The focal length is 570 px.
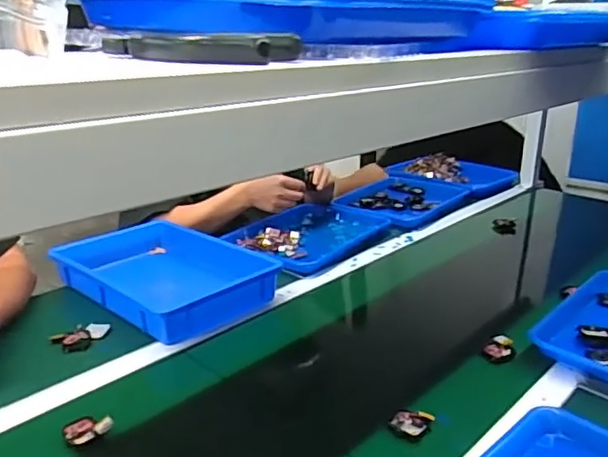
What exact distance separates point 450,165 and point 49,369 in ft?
4.157

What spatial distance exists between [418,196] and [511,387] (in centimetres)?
80.1

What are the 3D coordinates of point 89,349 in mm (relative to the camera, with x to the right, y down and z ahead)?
(-306, 172, 813)

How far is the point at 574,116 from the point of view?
200.6 cm

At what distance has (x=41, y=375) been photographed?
759mm

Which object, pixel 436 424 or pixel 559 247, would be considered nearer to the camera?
pixel 436 424

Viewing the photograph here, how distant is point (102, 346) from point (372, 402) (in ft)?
5.504

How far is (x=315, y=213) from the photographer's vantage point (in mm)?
1390

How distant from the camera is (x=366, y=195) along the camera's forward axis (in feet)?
4.842

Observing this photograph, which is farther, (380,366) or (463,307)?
(380,366)

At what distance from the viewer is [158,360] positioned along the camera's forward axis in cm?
79.3

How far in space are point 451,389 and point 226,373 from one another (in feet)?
0.975

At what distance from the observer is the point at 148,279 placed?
116.3 cm

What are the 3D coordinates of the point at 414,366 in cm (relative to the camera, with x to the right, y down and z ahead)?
(41.0, 51.0, 210.8)

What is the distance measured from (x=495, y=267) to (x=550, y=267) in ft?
1.969

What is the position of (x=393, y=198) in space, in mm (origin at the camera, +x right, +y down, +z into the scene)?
(230, -77, 1451)

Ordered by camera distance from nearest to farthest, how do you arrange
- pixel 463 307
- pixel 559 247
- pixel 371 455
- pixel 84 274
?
pixel 371 455
pixel 84 274
pixel 463 307
pixel 559 247

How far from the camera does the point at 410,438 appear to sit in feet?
2.090

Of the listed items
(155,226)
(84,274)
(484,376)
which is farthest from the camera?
(155,226)

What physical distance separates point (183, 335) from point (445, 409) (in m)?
0.370

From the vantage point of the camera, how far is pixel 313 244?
1.210 metres

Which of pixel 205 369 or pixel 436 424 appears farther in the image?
pixel 205 369

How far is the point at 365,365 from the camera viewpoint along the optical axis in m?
2.346
